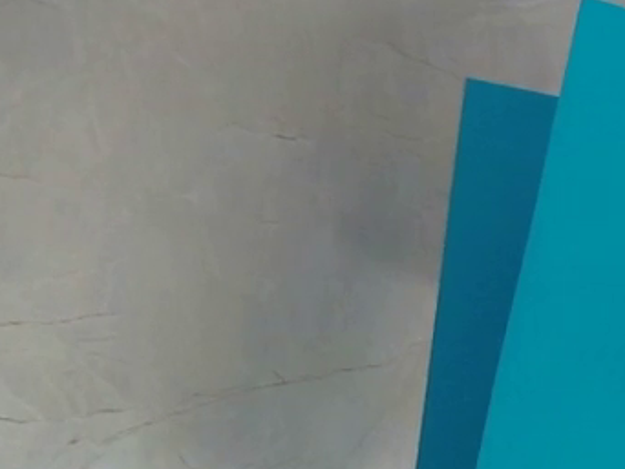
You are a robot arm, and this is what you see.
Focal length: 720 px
[request] I want the one farther from the camera, point (205, 343) or point (328, 238).
[reply] Point (328, 238).
[request] How far from the camera would you say point (220, 48) is? No need to be exact.
[reply] ~209 millimeters.
[request] i need the depth for point (264, 258)
No need to be exact.
[reply] ~227 millimeters.
[request] which of point (130, 360) and point (344, 396) does the camera see from farther away
[reply] Point (344, 396).
[request] Tell me how far into the scene point (205, 2) sits, measured from the camera. No need to be exact.
[reply] ~204 millimeters.
[request] Now find how far point (264, 258) is from point (205, 343). No need to be exact.
[reply] ~34 millimeters.
